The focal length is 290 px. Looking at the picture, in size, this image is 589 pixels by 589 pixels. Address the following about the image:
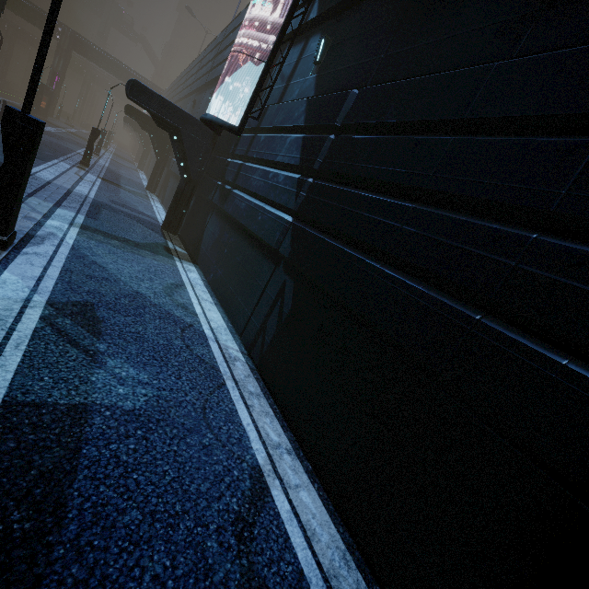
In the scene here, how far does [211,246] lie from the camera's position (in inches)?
411

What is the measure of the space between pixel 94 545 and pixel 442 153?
17.9 ft

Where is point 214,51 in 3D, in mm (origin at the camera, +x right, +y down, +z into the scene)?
(-5377, -16441, 19891)

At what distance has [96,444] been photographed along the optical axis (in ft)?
10.3

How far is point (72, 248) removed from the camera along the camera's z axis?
7.15 metres

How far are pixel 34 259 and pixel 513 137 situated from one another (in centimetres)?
810

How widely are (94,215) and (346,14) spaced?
9896 mm

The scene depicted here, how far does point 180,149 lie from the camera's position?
1259 centimetres

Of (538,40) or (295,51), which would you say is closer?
(538,40)

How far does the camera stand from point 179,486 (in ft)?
10.4

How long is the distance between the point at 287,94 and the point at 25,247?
7895 millimetres

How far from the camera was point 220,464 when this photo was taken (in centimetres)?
366

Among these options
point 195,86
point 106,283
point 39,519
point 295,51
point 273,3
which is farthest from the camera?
point 195,86

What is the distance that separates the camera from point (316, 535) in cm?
342

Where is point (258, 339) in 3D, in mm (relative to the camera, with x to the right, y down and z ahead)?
(-795, 976, 6441)

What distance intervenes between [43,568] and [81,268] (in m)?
5.82

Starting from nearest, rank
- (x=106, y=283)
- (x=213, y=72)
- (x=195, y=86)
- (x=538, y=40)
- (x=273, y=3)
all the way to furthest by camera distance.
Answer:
(x=538, y=40), (x=106, y=283), (x=273, y=3), (x=213, y=72), (x=195, y=86)

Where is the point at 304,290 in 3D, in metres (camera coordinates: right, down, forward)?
(0.19, -0.08, 5.66)

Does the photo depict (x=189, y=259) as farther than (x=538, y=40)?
Yes

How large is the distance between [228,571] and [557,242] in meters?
4.22

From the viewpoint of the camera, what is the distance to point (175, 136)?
12.3 m

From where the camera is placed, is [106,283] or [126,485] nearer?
[126,485]

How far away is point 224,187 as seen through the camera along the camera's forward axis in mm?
10438
